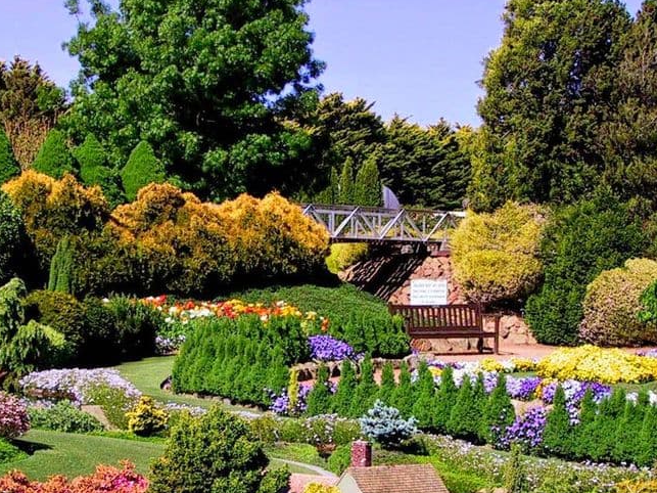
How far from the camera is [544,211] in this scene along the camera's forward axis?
115 ft

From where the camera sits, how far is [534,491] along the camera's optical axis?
12.3 metres

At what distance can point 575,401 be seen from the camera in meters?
18.8

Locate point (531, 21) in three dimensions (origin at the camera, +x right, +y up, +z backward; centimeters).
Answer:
(573, 631, -3601)

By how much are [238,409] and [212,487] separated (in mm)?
9912

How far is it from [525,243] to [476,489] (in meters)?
17.3

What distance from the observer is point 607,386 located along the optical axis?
21.2 m

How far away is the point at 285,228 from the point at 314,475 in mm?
17266

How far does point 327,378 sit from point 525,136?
16.3 metres

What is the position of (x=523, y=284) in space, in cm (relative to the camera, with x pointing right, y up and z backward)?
(520, -102, -3400)

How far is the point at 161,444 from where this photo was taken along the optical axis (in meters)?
17.6

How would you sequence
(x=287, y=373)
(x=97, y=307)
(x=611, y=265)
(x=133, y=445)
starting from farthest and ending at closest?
(x=611, y=265) > (x=97, y=307) > (x=287, y=373) > (x=133, y=445)

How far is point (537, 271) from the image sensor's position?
34.0 m

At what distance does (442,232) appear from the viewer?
38521 mm

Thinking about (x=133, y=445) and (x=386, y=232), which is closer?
(x=133, y=445)

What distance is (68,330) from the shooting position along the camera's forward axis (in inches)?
936

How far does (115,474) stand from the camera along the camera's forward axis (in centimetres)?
1247

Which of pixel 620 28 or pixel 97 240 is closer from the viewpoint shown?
pixel 97 240

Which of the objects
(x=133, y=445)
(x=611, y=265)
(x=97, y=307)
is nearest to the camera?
(x=133, y=445)

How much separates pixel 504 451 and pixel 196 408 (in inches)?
195

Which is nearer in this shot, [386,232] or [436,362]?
[436,362]

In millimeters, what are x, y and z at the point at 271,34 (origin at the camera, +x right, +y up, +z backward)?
(-1710, 6345, -38410)

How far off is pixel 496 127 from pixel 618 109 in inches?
142
